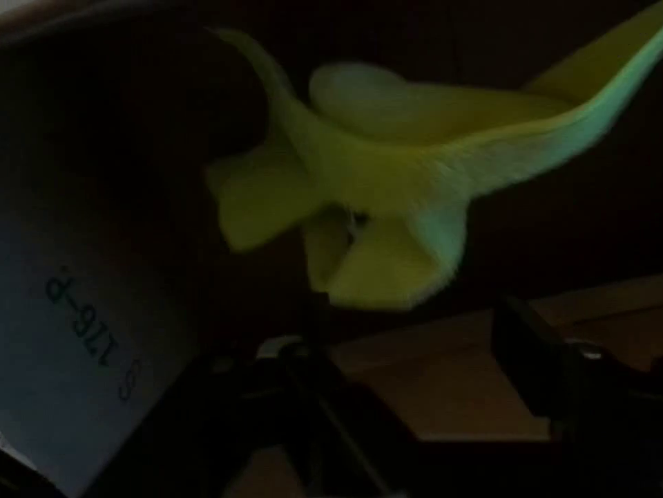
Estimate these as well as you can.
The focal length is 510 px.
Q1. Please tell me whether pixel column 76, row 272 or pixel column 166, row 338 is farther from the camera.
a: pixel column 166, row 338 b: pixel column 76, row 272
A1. a: pixel column 166, row 338

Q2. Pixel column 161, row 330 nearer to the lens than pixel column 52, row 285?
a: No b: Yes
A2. a: No

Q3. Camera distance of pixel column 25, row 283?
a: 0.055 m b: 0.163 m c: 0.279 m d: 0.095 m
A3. c: 0.279 m

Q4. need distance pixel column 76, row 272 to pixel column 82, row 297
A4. 0.017 m

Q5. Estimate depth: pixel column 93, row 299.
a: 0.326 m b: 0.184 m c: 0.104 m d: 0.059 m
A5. a: 0.326 m

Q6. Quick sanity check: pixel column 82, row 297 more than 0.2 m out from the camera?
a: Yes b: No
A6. a: Yes

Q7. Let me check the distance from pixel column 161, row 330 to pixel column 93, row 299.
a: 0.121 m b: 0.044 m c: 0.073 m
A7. c: 0.073 m

